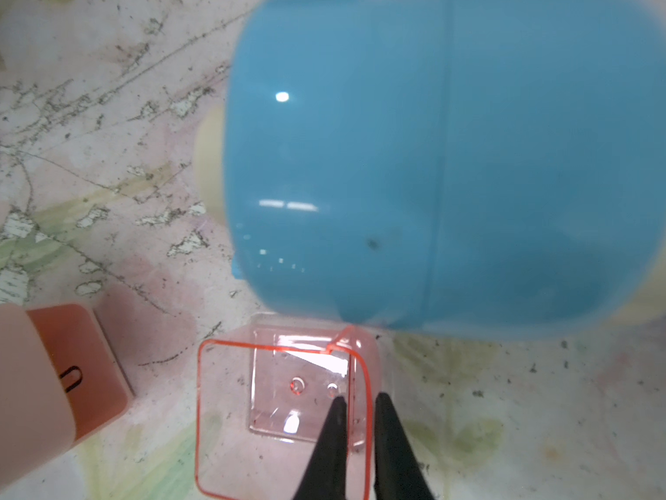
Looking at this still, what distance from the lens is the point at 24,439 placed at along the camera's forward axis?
10.6 centimetres

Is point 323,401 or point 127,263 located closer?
point 323,401

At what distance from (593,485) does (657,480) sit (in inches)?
0.82

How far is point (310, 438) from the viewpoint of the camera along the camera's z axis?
126 millimetres

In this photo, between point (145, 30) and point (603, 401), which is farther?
point (145, 30)

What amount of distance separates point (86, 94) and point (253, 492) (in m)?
0.191

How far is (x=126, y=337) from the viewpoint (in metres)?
0.149

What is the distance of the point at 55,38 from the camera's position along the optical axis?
157 mm

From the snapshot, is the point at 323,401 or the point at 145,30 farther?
the point at 145,30

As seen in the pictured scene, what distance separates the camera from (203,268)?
0.138 meters

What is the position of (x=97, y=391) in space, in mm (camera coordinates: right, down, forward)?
(-107, 60, 146)

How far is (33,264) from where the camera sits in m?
0.161

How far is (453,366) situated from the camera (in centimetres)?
11.2

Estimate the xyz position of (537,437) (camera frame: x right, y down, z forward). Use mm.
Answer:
(78, 66, 105)

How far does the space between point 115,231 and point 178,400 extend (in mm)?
80

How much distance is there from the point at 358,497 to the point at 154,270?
12.9cm

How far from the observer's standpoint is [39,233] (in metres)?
0.160

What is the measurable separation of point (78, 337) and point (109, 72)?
4.66 inches

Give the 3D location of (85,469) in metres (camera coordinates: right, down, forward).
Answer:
(-0.120, 0.100, 0.155)

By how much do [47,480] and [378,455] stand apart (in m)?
0.186

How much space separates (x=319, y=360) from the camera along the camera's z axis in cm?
12.4
